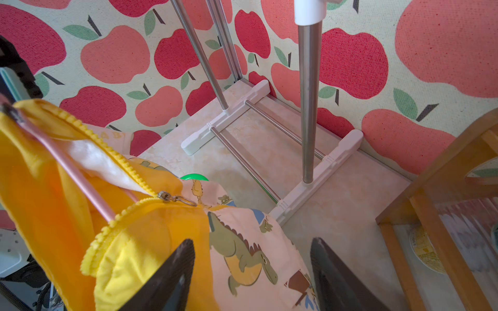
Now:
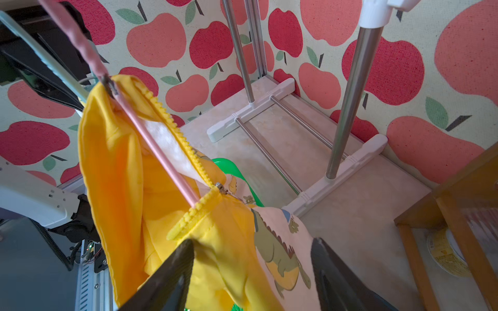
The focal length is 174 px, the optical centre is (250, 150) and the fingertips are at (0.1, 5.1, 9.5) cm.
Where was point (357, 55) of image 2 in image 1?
[302, 55]
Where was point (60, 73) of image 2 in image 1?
out of view
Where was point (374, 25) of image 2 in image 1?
[310, 21]
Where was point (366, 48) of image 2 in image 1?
[310, 46]
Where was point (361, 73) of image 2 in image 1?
[311, 73]
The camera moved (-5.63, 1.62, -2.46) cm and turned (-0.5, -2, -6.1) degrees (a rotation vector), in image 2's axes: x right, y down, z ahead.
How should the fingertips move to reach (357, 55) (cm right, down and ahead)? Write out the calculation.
Same point in image 1: (302, 55)
Lens distortion: small
Corrected for the turn = (302, 55) rotated by (0.5, 2, 6.1) degrees = (319, 58)
Parallax in x = 319 - 357 = -38 px
Pixels from centre = 319 - 250 = 69 px
Depth = (focal length · move right - pixels from centre · move ahead) / parallax = (174 · (-5.63) - 69 · (-2.46)) / (-38) = (-979.62 - (-169.74)) / (-38) = -809.88 / (-38) = 21.3 cm
Right of the camera ≈ 13.1 cm
Down from the camera ≈ -10.8 cm
Offset = (right, down, depth) - fingertips = (13.1, -10.8, 21.3) - (0.1, 5.1, 9.5) = (13.0, -15.9, 11.8) cm
Between the fingers? no
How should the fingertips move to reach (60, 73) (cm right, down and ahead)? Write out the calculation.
Same point in image 1: out of view, so can't triangulate
Estimated depth ≈ 14.2 cm
Right of the camera ≈ -15.6 cm
Down from the camera ≈ -5.8 cm
Offset = (right, down, depth) - fingertips = (-15.6, -5.8, 14.2) - (0.1, 5.1, 9.5) = (-15.7, -10.9, 4.7) cm
Between the fingers? no
